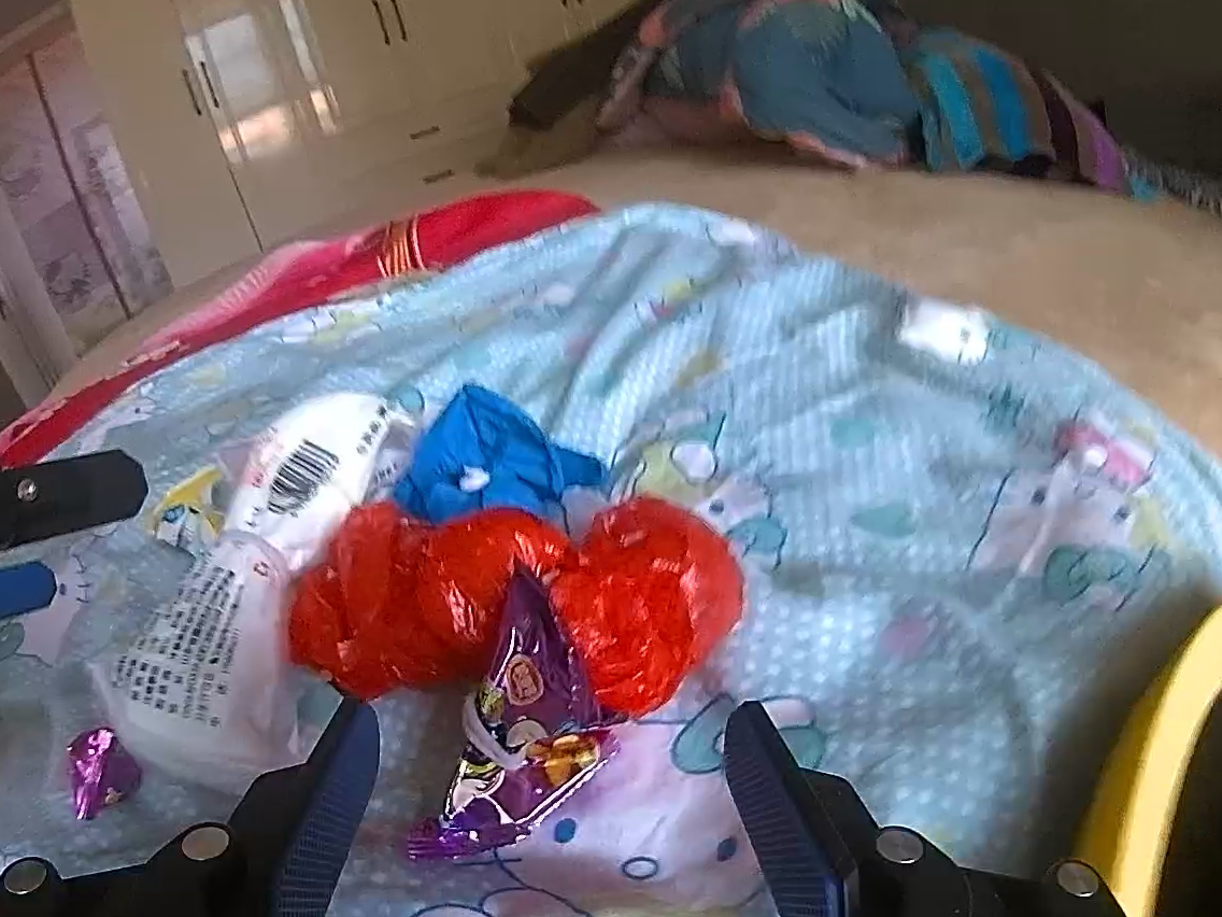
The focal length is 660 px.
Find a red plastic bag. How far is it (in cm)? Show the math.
Location: (650, 602)
Edges: (580, 548), (705, 657)
Span in pixels = sqrt((705 - 580)^2 + (657 - 548)^2) = 166 px
Physical span ≈ 4.7 cm
Distance = focal length * physical span / span in pixels = 660 * 4.7 / 166 = 18.7 cm
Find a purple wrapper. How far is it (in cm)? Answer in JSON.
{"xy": [100, 766], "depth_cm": 17.4}
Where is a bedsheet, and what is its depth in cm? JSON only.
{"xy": [978, 544], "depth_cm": 20.2}
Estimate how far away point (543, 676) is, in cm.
15.6
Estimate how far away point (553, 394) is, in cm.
35.1
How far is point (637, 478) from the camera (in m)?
0.293
